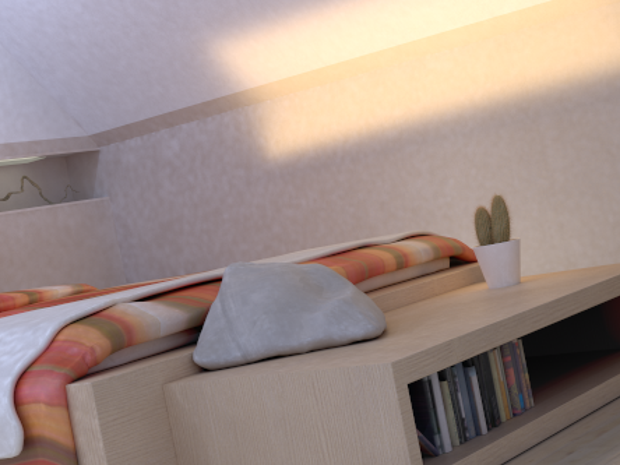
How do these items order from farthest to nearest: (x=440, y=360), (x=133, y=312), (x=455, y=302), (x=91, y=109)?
(x=91, y=109), (x=455, y=302), (x=133, y=312), (x=440, y=360)

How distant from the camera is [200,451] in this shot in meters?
2.82

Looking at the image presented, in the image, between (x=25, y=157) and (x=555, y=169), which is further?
(x=25, y=157)

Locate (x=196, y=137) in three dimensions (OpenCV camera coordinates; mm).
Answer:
(-604, -503, 6543)

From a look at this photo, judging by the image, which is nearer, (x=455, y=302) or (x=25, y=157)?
(x=455, y=302)

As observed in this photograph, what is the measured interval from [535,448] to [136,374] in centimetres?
93

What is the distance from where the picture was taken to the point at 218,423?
2.77 m

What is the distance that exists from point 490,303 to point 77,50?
3.70m

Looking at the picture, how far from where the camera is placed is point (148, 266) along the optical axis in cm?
687

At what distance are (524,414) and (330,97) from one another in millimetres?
3221

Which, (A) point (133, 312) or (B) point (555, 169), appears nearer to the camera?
(A) point (133, 312)

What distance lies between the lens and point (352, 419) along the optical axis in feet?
8.37

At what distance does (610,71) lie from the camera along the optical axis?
16.9ft

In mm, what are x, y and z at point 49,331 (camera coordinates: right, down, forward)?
(-612, 233, 2888)

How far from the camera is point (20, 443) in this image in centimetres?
276

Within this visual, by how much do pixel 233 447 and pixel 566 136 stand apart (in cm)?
298

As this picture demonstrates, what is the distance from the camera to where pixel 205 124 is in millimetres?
6491

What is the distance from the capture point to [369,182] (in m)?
5.93

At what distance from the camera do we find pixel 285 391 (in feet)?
8.68

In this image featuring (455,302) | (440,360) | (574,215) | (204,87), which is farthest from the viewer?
(204,87)

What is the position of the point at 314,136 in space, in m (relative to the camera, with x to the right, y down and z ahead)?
(0.02, -0.47, 6.08)

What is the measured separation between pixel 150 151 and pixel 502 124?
2.14m

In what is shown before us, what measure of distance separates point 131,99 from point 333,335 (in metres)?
3.89
